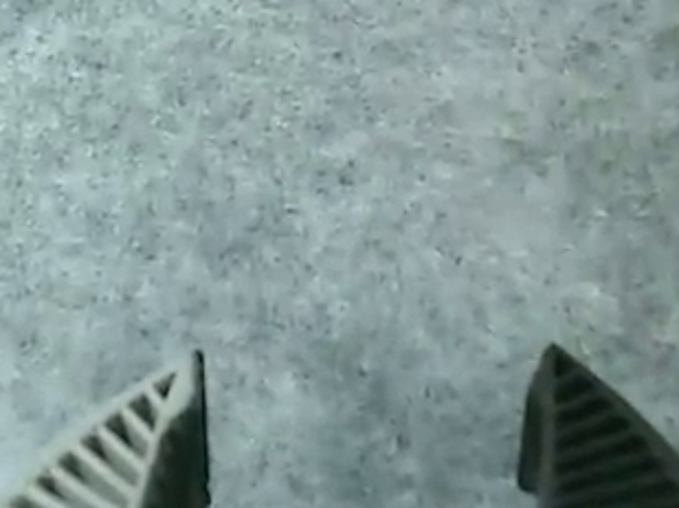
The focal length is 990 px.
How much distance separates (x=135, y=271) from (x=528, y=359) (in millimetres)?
72

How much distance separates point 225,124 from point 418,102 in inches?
1.46

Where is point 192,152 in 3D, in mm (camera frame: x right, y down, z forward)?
(-28, -19, 187)

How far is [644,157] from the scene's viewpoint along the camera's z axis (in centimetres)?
18.2

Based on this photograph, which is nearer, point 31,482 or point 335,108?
point 31,482

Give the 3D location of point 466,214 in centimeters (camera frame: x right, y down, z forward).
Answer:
(2.3, -0.7, 18.1)

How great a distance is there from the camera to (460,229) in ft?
0.591

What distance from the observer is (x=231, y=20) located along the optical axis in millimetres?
194

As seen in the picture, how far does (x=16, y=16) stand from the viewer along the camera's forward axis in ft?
0.647

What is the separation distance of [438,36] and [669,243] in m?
0.058

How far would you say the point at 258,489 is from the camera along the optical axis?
0.555ft

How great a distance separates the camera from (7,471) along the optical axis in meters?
0.171

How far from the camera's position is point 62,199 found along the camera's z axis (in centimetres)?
18.5

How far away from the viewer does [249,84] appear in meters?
0.190

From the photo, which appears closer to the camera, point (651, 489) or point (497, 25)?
point (651, 489)

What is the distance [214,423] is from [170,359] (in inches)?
0.55

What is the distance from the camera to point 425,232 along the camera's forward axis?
0.180 m

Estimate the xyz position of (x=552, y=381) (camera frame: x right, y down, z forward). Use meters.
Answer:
(0.024, 0.014, 0.114)

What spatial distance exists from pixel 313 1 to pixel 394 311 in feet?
0.213

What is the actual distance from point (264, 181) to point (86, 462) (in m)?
0.087

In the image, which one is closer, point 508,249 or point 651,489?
point 651,489
